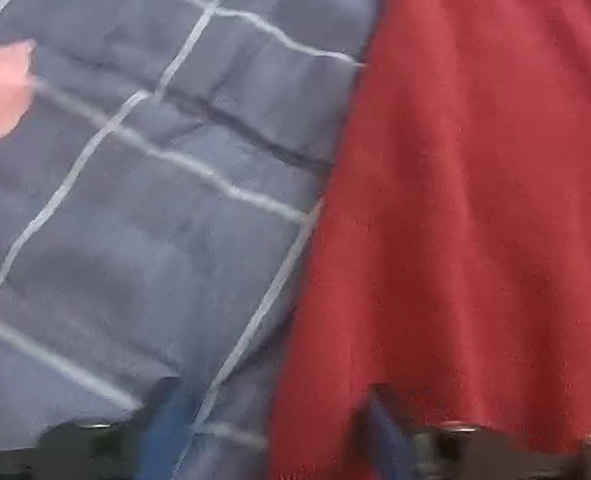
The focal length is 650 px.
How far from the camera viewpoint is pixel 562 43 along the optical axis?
0.773 ft

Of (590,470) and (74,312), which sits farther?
(74,312)

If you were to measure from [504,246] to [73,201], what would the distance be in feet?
0.429

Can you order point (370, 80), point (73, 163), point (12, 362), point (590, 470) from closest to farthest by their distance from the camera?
point (590, 470), point (12, 362), point (73, 163), point (370, 80)

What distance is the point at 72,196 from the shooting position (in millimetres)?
181

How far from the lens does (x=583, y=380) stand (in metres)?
0.190

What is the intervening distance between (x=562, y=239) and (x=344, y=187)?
77 mm

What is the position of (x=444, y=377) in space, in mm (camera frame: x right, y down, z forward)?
(40, 37, 173)

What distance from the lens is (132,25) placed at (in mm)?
208

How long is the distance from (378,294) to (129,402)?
0.243ft

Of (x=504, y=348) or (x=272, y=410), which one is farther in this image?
(x=504, y=348)

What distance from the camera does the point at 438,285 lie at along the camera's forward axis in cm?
18.2

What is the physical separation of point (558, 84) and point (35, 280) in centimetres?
19.2

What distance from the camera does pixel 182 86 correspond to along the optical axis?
0.203 m

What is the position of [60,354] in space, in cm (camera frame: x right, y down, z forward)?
(-6.2, 3.0, 16.4)

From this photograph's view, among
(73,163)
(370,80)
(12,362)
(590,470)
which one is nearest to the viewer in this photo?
(590,470)

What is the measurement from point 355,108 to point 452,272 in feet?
0.194

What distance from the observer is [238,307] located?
18.1 centimetres

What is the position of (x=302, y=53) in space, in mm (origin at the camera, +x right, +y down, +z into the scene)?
(2, -64, 218)

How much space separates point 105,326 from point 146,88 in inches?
3.04

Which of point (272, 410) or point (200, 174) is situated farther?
point (200, 174)

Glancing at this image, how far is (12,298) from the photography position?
16.7 cm

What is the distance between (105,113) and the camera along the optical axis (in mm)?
194
